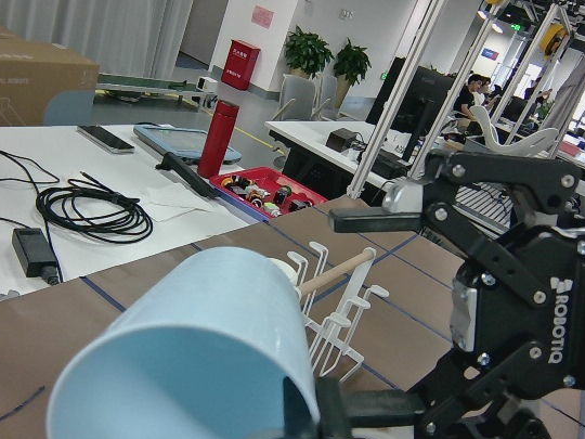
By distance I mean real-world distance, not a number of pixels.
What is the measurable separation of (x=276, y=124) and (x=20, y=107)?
1532mm

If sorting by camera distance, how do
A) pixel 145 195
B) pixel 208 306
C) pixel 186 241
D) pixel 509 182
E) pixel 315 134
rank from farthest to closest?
1. pixel 315 134
2. pixel 145 195
3. pixel 186 241
4. pixel 509 182
5. pixel 208 306

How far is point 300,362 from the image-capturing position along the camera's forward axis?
140 millimetres

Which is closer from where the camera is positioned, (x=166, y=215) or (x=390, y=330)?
(x=390, y=330)

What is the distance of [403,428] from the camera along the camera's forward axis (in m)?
0.234

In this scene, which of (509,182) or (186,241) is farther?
(186,241)

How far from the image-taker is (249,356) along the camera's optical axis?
20.5 centimetres

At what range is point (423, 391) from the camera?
24.1 cm

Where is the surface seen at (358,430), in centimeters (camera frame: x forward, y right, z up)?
(20.4, 2.7, -8.6)

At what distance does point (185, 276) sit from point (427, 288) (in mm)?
1041

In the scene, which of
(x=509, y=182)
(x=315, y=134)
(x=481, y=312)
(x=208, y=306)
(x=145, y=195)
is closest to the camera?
(x=208, y=306)

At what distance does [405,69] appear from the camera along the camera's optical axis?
52.58 inches

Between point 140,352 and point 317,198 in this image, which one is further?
point 317,198

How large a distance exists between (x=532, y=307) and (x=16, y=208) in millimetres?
982

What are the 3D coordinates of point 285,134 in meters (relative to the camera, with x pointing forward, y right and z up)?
(2.238, -0.032, 0.375)

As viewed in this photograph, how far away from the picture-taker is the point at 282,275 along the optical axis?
0.195 metres

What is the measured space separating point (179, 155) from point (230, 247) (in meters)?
1.289

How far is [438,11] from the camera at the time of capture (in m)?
1.287

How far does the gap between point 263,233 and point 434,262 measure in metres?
0.482

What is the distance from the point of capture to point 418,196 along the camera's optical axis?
21.0 cm

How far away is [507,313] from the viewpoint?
0.220 meters

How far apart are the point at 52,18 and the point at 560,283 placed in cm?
409.4

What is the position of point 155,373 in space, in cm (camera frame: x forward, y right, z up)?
(18.1, -5.0, -5.6)
